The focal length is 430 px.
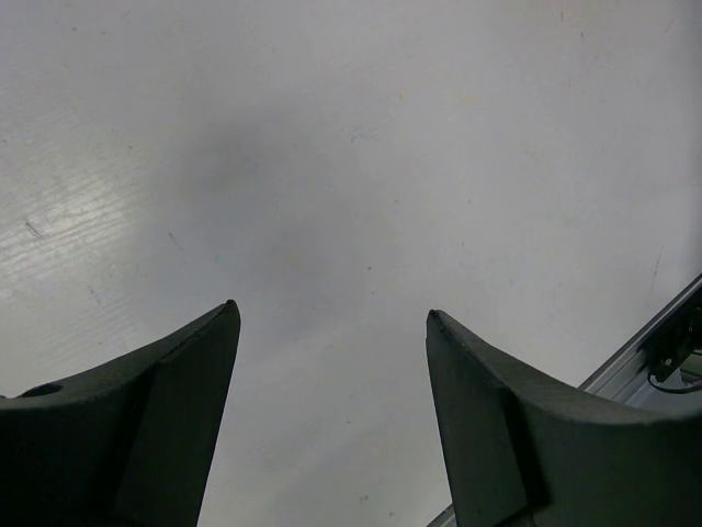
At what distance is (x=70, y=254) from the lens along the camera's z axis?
11.21 inches

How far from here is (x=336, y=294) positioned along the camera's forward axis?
371 millimetres

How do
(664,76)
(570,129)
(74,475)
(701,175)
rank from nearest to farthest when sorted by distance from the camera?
1. (74,475)
2. (570,129)
3. (664,76)
4. (701,175)

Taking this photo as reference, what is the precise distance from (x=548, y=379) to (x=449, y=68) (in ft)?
1.20

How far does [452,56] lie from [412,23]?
48 millimetres

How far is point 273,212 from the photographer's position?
0.34 m

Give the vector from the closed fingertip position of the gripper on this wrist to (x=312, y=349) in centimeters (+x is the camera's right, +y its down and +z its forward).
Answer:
(-2.6, 5.4, 21.9)

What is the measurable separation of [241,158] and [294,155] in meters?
0.04

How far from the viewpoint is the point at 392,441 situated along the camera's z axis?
1.368 ft

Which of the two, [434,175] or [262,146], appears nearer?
[262,146]

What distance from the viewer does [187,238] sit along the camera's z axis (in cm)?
31.5

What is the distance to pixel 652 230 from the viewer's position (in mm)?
545

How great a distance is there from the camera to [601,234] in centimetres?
50.5

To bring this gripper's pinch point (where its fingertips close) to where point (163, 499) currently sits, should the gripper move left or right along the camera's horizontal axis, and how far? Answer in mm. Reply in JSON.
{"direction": "left", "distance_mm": 34}

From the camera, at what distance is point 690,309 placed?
58.7 cm

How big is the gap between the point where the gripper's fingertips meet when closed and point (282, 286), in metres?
0.21

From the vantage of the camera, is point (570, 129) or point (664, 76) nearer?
point (570, 129)

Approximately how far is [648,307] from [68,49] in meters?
0.68

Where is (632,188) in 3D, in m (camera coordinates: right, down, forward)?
(0.345, -0.095, 0.517)

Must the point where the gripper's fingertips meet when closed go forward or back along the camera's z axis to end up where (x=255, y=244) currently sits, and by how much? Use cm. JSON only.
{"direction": "forward", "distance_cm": 18.6}

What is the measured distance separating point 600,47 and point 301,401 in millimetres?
485

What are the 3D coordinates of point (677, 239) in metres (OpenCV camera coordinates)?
(0.441, -0.036, 0.570)

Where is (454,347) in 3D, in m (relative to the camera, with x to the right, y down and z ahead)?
(0.027, 0.021, 0.112)

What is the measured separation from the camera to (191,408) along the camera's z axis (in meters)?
0.11

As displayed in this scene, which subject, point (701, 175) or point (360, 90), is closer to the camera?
point (360, 90)

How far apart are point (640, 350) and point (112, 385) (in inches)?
25.91

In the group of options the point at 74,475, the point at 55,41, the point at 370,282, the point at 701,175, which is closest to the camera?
the point at 74,475
